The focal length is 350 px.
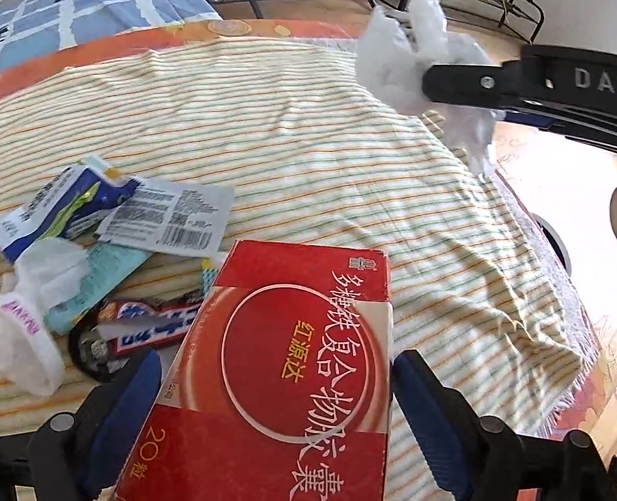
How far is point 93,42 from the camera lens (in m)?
0.33

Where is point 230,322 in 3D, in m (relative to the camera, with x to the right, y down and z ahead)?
(-0.027, 0.025, 0.116)

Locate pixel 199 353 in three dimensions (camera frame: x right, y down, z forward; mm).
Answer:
(-35, 34, 106)

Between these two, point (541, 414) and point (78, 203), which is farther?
point (541, 414)

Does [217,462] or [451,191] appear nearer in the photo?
[217,462]

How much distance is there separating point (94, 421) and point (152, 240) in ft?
0.45

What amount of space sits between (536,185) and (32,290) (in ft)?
3.84

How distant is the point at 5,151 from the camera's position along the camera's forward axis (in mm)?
199

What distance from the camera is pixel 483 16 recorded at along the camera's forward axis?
1.92m

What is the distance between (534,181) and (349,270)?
41.87 inches

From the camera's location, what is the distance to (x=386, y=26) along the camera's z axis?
145 mm

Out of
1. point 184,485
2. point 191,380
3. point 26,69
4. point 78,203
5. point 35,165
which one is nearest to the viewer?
point 184,485

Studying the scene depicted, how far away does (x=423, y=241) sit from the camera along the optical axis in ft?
0.82

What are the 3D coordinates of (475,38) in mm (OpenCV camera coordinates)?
(992, -1213, 1548)

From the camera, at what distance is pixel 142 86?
0.878 ft

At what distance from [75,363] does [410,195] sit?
0.26m

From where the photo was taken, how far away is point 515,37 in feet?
6.40

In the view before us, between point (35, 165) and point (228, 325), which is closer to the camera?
point (228, 325)

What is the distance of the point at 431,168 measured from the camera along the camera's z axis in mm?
296

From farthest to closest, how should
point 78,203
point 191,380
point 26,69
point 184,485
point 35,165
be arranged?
point 26,69 → point 35,165 → point 78,203 → point 191,380 → point 184,485

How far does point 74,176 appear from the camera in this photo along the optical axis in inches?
7.11

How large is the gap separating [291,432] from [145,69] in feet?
1.11

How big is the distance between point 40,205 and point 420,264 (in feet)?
0.86
